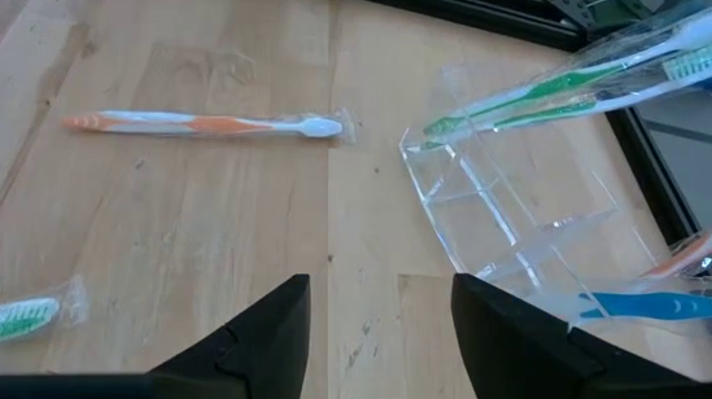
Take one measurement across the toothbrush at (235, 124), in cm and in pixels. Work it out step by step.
Actual span ≈ 18.6 cm
Endpoints: (64, 120), (342, 127)
Apparent span = √((342 − 64)² + (127 − 120)²) = 278 px
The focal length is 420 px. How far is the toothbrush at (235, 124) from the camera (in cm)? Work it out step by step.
Distance = focal length × actual span ÷ apparent span = 420 × 18.6 ÷ 278 = 28.1 cm
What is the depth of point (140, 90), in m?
0.295
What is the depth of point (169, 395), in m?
0.037
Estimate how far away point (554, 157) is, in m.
0.378
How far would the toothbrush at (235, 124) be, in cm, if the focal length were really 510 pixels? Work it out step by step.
Distance = focal length × actual span ÷ apparent span = 510 × 18.6 ÷ 278 = 34.1 cm
